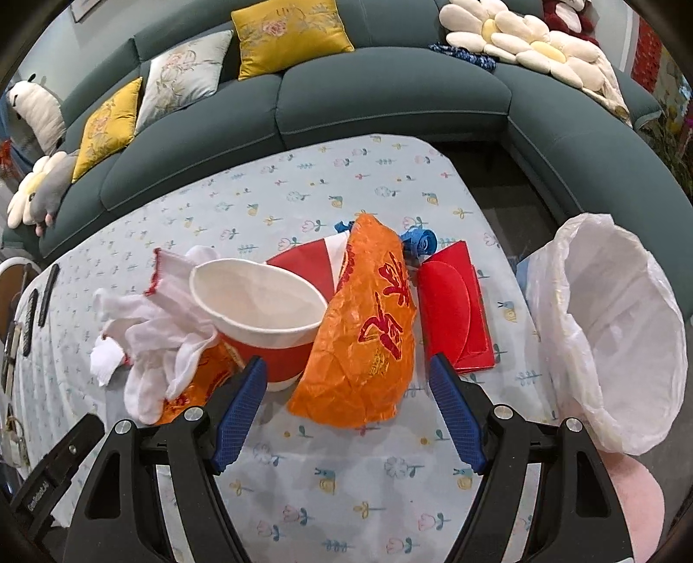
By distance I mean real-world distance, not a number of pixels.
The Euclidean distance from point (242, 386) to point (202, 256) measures 133 mm.
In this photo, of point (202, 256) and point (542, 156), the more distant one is point (542, 156).
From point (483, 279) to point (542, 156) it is 570 mm.
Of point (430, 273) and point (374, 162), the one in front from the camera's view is point (430, 273).
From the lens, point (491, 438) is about 65 mm away.
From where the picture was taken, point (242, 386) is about 90 mm away.
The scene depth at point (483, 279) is 209 mm.
